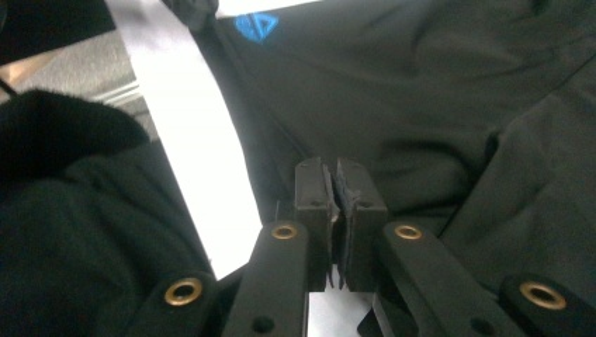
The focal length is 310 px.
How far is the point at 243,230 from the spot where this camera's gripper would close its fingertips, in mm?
72

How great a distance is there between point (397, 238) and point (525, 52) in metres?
0.221

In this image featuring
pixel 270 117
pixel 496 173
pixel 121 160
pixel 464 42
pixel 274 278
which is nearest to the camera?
pixel 274 278

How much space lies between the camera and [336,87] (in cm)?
20.0

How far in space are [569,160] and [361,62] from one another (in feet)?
0.432

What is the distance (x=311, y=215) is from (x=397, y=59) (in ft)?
0.571

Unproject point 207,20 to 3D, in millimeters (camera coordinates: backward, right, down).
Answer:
(-200, -59, -97)

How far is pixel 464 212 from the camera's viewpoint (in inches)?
5.87

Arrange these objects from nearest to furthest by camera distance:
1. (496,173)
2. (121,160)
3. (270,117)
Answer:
(496,173) → (270,117) → (121,160)

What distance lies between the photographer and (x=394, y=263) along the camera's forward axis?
6.3 cm

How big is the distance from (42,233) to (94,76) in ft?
4.190

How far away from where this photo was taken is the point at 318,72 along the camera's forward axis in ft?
0.681

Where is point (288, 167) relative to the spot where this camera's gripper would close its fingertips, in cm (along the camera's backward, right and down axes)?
(-5.9, -1.4, -0.7)

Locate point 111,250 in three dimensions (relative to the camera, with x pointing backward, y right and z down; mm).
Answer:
(-185, -113, 50)

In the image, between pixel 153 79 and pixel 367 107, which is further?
pixel 153 79

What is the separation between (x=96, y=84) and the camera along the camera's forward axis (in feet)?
3.876

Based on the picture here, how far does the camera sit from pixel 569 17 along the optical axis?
0.228m

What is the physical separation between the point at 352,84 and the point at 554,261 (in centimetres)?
13.9

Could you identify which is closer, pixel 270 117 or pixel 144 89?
pixel 270 117

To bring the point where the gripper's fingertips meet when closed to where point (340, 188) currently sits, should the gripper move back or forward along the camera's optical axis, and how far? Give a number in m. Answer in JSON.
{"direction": "back", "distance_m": 0.021}

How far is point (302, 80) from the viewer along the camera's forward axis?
20.4 centimetres

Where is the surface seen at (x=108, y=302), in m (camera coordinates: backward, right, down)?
(-0.165, -0.102, 0.073)

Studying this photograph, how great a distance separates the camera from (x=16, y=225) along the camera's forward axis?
7.41 inches

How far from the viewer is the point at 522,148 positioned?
165mm

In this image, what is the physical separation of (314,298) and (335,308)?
1.1 cm

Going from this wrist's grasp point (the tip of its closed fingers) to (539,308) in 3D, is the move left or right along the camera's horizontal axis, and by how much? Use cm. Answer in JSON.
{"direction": "right", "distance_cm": 3.2}

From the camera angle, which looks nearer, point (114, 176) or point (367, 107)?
point (367, 107)
